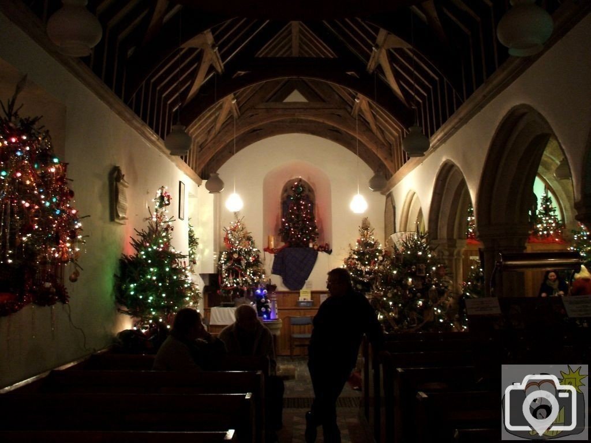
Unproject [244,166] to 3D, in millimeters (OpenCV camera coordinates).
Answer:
(-1236, -1320, 13266)

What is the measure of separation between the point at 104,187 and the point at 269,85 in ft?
22.2

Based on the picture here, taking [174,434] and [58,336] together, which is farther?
[58,336]

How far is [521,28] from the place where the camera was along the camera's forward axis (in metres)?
3.33

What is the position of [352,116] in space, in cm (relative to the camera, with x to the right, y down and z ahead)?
(128, -234, 1224)

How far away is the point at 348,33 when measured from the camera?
9.01 metres

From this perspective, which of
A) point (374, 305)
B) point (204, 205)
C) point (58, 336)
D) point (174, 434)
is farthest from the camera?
point (204, 205)

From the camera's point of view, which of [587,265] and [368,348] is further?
[587,265]

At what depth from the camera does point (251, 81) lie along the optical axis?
930 cm

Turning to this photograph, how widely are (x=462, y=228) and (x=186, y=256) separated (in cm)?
477

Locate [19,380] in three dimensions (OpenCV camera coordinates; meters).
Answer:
(-2.12, 1.22, 4.20)

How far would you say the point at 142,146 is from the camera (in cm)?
764

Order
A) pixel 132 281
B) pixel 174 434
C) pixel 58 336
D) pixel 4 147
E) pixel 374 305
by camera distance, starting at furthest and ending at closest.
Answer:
pixel 374 305, pixel 132 281, pixel 58 336, pixel 4 147, pixel 174 434

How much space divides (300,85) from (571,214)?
6.49 metres

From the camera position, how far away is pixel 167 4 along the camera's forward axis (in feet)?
22.2

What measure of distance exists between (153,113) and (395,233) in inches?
170

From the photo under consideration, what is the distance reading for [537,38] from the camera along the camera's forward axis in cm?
336

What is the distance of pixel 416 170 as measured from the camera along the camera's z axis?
398 inches

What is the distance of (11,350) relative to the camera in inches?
162

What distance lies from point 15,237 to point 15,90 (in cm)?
128

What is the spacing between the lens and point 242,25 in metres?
8.75

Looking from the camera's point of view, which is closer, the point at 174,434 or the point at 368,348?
the point at 174,434

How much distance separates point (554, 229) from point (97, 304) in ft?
31.7
